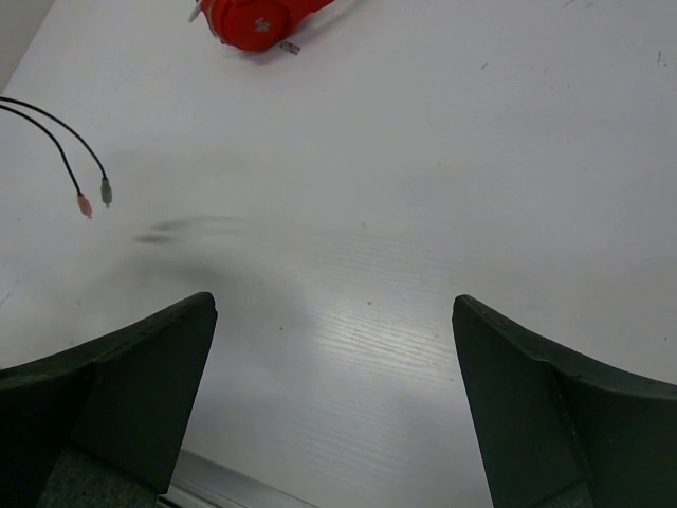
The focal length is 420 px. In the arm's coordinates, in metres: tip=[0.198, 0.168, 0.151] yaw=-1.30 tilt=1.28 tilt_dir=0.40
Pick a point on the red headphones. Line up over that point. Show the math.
Red headphones: pixel (255, 19)
Spot straight below the gripper: (427, 356)
Offset right in the picture ≈ -0.131 m
Offset up in the picture ≈ 0.316 m
Picture right, in the arm's axes = (cos(yaw), sin(yaw)) = (cos(-1.30), sin(-1.30)) = (0.267, -0.964)
Picture up, in the arm's axes = (-sin(yaw), cos(yaw)) = (0.964, 0.267)
Move = offset right × picture right + offset up × picture up = -0.131 × (0.267, -0.964) + 0.316 × (0.964, 0.267) = (0.270, 0.211) m
Target = tip + move = (0.198, 0.168) + (0.270, 0.211) = (0.468, 0.379) m
Distance to move = √(0.270² + 0.211²) = 0.343 m
Lined up already (within 0.02 m)? 0.343 ≥ 0.02, so no
